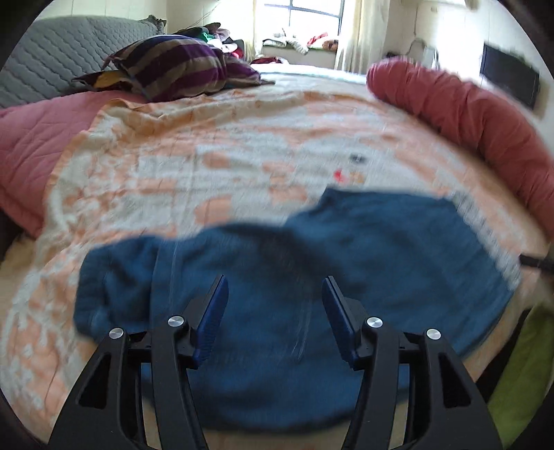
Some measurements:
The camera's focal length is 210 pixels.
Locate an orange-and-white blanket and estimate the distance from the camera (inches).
[207, 166], 12.0 inches
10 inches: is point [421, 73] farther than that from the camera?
Yes.
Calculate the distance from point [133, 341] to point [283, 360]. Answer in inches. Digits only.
3.7
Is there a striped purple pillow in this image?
Yes.
